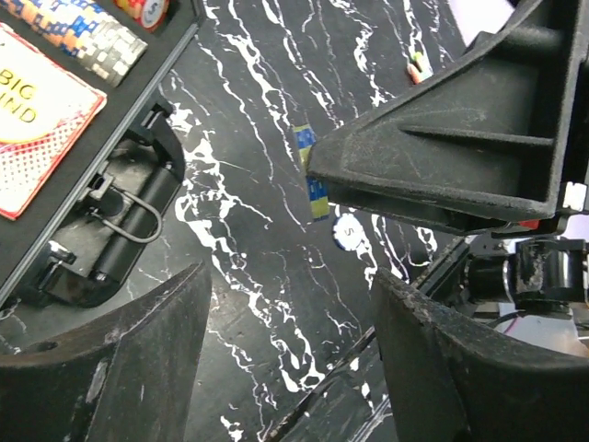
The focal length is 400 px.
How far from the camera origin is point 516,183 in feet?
0.451

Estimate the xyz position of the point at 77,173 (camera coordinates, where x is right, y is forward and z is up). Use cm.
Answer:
(-13.0, 23.8, 2.8)

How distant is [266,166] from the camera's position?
0.379m

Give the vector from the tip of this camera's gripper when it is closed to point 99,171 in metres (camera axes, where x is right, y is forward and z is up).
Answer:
(-0.119, 0.098, 0.050)

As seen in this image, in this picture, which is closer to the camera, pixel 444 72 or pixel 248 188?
pixel 444 72

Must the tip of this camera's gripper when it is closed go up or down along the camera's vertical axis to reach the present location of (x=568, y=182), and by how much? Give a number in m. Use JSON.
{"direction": "up", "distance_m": 0.032}

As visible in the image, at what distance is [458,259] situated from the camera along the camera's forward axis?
0.524 m

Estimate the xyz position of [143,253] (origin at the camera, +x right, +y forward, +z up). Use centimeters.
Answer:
(-11.6, 30.3, -2.5)

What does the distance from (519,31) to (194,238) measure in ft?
0.862

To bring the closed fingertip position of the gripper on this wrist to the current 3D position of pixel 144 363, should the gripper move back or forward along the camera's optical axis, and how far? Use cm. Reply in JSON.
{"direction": "back", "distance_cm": 6.6}

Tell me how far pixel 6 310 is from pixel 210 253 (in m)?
0.144

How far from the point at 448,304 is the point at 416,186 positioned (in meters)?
0.416

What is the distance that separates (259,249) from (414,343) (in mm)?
275

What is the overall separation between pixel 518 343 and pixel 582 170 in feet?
0.286

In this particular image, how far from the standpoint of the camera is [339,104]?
17.45 inches

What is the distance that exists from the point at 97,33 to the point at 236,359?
0.259 m

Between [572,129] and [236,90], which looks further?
[236,90]

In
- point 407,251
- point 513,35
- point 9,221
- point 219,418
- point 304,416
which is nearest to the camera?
point 513,35

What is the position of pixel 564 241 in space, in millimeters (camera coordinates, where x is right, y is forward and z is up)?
(291, 425, -22)

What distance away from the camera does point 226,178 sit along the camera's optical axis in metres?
0.353

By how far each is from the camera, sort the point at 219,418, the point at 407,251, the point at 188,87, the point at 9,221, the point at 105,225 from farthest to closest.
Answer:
the point at 407,251, the point at 188,87, the point at 219,418, the point at 105,225, the point at 9,221

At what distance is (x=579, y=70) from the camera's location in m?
0.132

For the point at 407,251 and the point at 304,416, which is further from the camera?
the point at 407,251

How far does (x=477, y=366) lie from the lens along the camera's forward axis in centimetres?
6.2

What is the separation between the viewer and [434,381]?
80 millimetres

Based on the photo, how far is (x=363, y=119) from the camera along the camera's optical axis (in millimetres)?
143

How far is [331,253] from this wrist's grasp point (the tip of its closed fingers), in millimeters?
264
